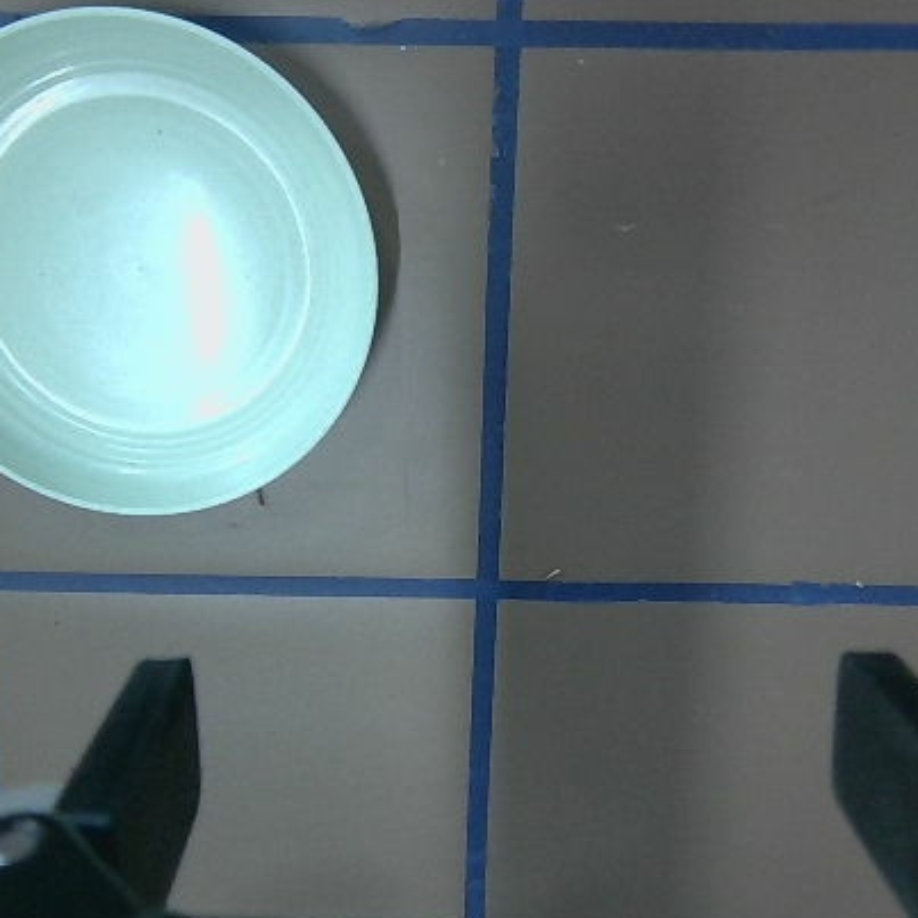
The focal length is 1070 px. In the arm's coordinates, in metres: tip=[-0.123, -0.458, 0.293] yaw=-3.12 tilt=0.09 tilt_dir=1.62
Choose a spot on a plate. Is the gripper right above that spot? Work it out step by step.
Plate: pixel (128, 274)
Spot straight below the gripper: (478, 306)
Gap right in the picture: about -0.141 m
Gap up in the picture: about 0.016 m
Picture right, in the arm's axes = (cos(yaw), sin(yaw)) = (cos(-3.12), sin(-3.12)) = (-1.000, -0.022)
Picture up, in the arm's axes = (-sin(yaw), cos(yaw)) = (0.022, -1.000)
Move = gap right * picture right + gap up * picture up = -0.141 * (-1.000, -0.022) + 0.016 * (0.022, -1.000) = (0.141, -0.013) m
New position = tip + move = (-0.123, -0.458) + (0.141, -0.013) = (0.018, -0.471) m
Distance to move = sqrt(0.141^2 + (-0.013)^2) = 0.142 m
Lined up (within 0.02 m)? 0.142 >= 0.02, so no
